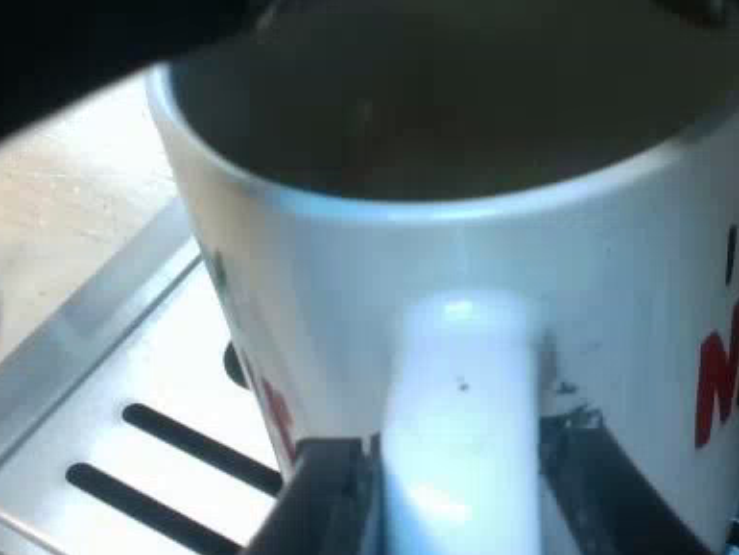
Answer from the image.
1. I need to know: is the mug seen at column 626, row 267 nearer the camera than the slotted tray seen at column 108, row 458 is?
yes
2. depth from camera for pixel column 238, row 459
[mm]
220
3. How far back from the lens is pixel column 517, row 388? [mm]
119
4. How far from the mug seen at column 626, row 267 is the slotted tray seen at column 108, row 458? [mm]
118
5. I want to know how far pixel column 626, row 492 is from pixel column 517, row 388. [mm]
26
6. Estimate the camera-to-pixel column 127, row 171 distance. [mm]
355
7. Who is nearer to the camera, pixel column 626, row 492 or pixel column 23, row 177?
pixel column 626, row 492
